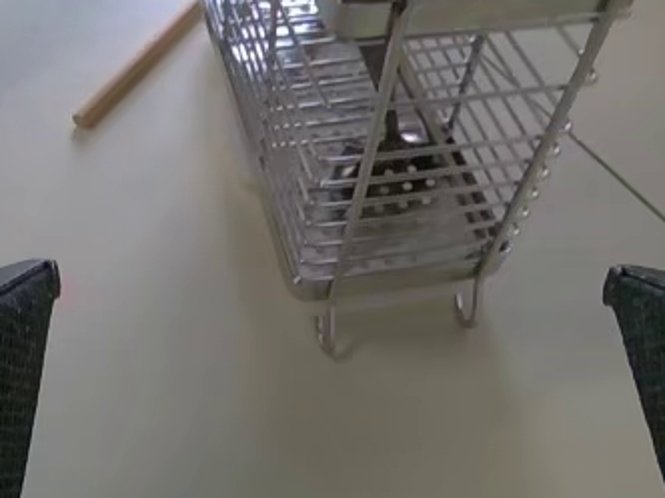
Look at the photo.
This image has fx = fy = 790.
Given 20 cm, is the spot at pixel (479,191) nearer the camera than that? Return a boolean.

false

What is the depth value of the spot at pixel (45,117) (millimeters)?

350

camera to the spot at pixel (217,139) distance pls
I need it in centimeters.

35.3

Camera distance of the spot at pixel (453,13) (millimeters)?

190

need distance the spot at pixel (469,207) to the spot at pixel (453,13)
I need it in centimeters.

10.6

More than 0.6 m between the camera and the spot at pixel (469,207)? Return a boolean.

false

